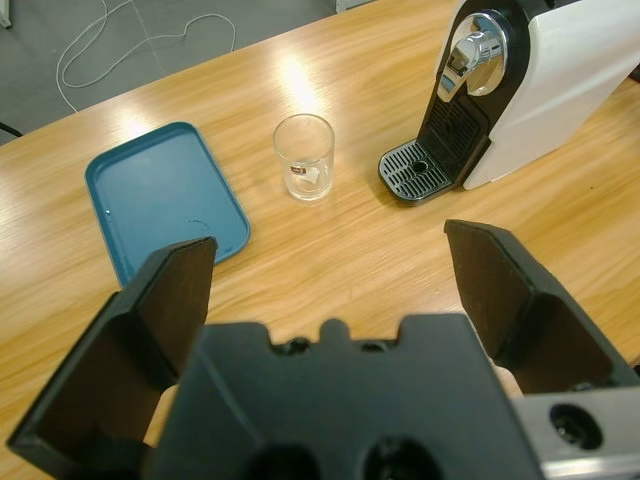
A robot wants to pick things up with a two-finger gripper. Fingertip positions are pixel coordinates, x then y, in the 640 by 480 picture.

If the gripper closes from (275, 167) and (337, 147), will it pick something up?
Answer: Yes

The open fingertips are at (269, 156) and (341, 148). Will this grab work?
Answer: Yes

